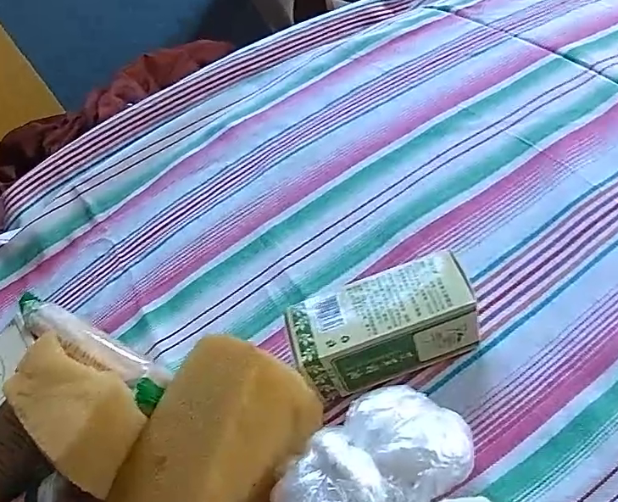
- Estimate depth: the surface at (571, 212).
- approx. 0.232 metres
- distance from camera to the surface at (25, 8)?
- approx. 0.706 metres
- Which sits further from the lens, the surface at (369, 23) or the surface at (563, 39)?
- the surface at (369, 23)
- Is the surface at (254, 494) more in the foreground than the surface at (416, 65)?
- yes
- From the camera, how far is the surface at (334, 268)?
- approx. 0.256 metres
